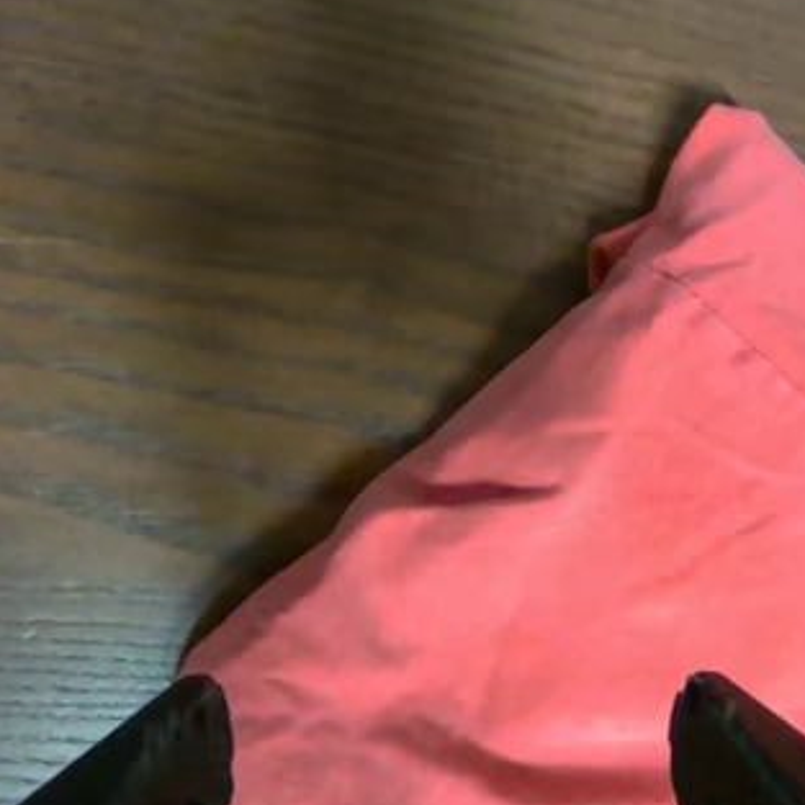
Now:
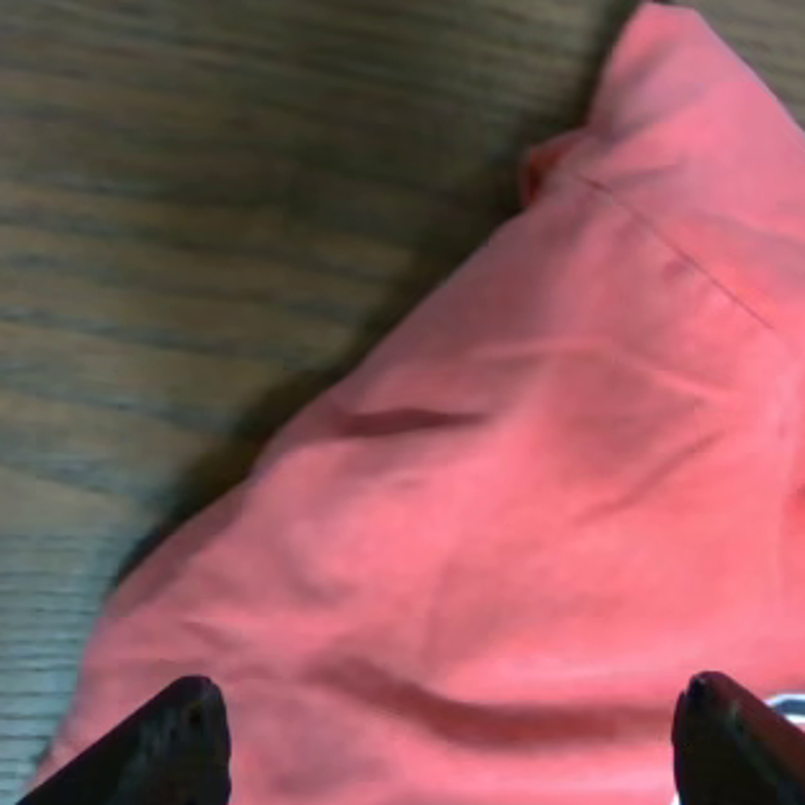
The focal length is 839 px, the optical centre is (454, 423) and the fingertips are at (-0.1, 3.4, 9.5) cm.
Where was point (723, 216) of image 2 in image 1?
[785, 308]
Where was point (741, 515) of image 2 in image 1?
[792, 590]
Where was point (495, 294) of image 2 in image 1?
[567, 372]
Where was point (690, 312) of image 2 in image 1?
[753, 397]
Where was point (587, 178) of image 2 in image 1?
[660, 269]
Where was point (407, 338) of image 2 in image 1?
[482, 410]
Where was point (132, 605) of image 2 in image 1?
[217, 660]
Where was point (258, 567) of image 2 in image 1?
[337, 627]
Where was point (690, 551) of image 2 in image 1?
[742, 623]
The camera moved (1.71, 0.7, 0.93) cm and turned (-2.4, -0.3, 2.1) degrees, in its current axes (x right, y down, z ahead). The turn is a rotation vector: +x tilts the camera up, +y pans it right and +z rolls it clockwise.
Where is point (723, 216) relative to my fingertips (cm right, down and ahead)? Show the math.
Same point in image 1: (785, 308)
Lens distortion: small
Without the rotation = (785, 308) rotated by (2.4, 0.3, -2.1) degrees = (787, 259)
Disparity in x = 787 − 723 = 64 px
Pixels from centre = 787 − 454 = 333 px
Depth = (focal length × move right − pixels from centre × move ahead) / disparity = (839 × 1.71 − 333 × 0.93) / 64 = (1434.69 − 309.69) / 64 = 1125 / 64 = 17.6 cm
Right of the camera = (x − centre x) × depth / focal length = (723 − 454) × 17.6 / 839 = 5.6 cm
Down from the camera = (y − centre y) × depth / focal length = (216 − 423) × 17.6 / 839 = -4.3 cm
Offset = (right, down, depth) − fingertips = (5.6, -4.3, 17.6) − (-0.1, 3.4, 9.5) = (5.7, -7.7, 8.1) cm
Between the fingers? no
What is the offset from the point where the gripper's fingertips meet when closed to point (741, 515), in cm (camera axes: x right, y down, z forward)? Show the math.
Same point in image 1: (792, 590)
Lens distortion: small
Without the rotation = (792, 590) rotated by (2.4, 0.3, -2.1) degrees = (800, 542)
Disparity in x = 800 − 741 = 59 px
Pixels from centre = 800 − 454 = 346 px
Depth = (focal length × move right − pixels from centre × move ahead) / disparity = (839 × 1.71 − 346 × 0.93) / 59 = (1434.69 − 321.78) / 59 = 1112.91 / 59 = 18.9 cm
Right of the camera = (x − centre x) × depth / focal length = (741 − 454) × 18.9 / 839 = 6.5 cm
Down from the camera = (y − centre y) × depth / focal length = (515 − 423) × 18.9 / 839 = 2.1 cm
Offset = (right, down, depth) − fingertips = (6.5, 2.1, 18.9) − (-0.1, 3.4, 9.5) = (6.6, -1.3, 9.4) cm
Between the fingers? no
